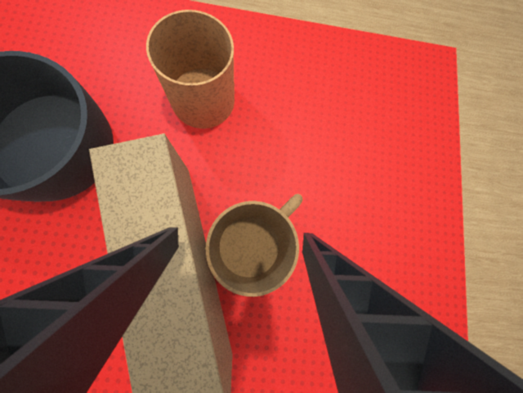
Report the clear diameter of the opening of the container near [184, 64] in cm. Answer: 6.9 centimetres.
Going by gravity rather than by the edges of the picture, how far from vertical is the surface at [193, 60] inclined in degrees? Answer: 0°.
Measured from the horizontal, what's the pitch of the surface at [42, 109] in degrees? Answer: 0°.
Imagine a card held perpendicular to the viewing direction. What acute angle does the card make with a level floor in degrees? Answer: 12°.
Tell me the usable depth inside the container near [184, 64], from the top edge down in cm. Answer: 7.4 centimetres.
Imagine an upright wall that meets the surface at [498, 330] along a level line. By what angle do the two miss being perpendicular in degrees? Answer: 0°.
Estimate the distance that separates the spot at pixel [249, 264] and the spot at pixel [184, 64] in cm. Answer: 22.5 centimetres.
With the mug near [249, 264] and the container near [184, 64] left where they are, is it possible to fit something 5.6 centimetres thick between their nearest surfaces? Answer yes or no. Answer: Yes.
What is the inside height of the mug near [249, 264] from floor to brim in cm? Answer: 6.6 centimetres.
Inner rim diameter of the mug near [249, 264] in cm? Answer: 6.9 centimetres.
